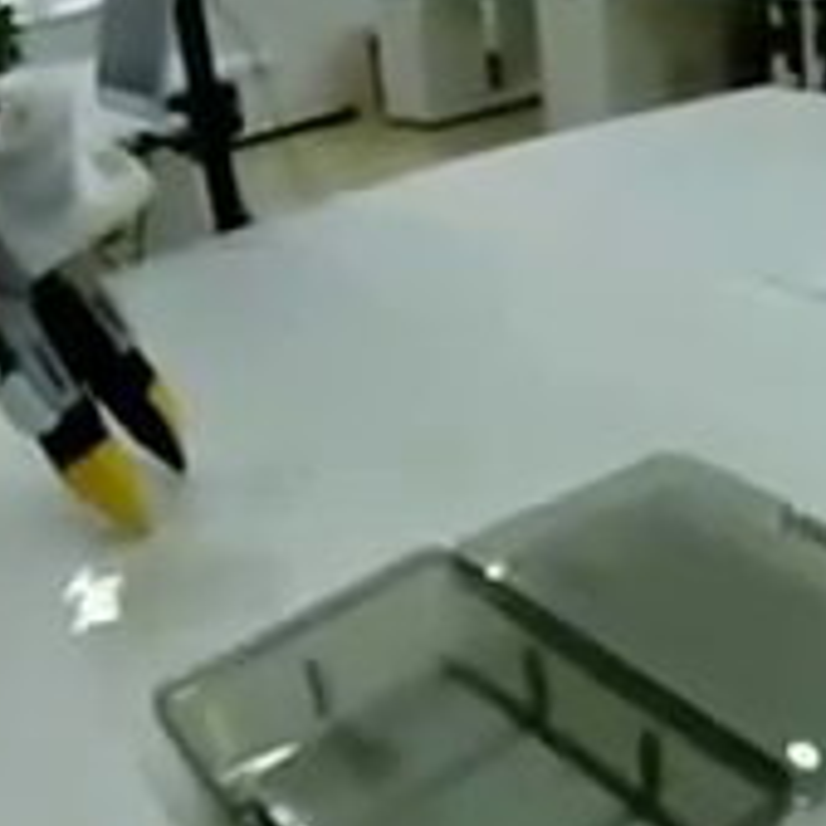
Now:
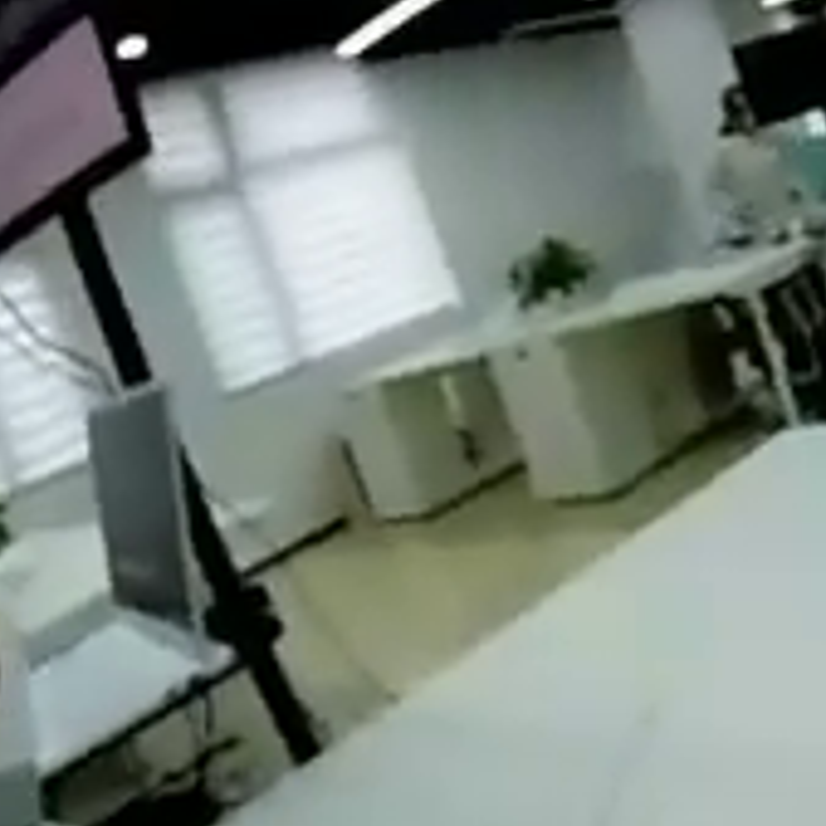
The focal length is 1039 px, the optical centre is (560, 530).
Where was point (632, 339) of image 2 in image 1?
[678, 9]
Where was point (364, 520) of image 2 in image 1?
[372, 114]
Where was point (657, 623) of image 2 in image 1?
[574, 185]
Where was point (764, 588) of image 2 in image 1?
[681, 182]
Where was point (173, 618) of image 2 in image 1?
[140, 92]
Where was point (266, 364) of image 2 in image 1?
out of view
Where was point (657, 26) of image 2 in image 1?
out of view
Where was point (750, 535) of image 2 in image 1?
[690, 145]
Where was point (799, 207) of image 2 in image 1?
out of view
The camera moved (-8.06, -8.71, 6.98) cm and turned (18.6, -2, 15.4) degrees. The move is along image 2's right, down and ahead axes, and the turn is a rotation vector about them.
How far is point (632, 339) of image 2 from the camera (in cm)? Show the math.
Match in image 1: (678, 9)
Lens distortion: too large to triangulate
Estimated depth ≈ 410.3 cm
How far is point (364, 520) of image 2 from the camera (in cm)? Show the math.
Match in image 1: (372, 114)
Lens distortion: too large to triangulate
Estimated depth ≈ 526.5 cm
